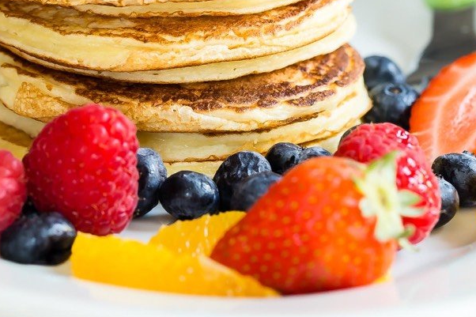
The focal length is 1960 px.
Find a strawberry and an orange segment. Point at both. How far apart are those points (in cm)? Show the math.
Strawberry: at (321, 228), depth ≈ 39.6 cm
Orange segment: at (156, 269), depth ≈ 40.2 cm
Difference across the image ≈ 3.5 cm
Depth difference = 40.2 - 39.6 = 0.6 cm
Total distance = √(difference across the image² + depth difference²) = √(3.5² + 0.6²) = 3.6 cm
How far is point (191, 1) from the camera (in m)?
0.47
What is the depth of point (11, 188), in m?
0.41
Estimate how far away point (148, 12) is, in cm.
46.7
